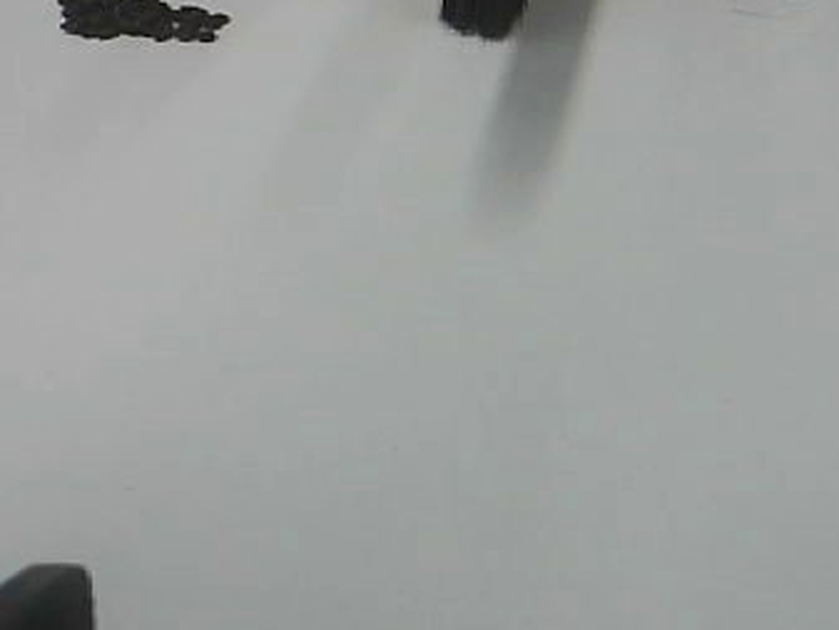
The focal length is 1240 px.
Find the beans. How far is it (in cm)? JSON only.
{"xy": [143, 16], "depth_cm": 57.1}
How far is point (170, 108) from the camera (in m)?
0.531
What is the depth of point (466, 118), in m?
0.517
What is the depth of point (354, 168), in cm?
50.1
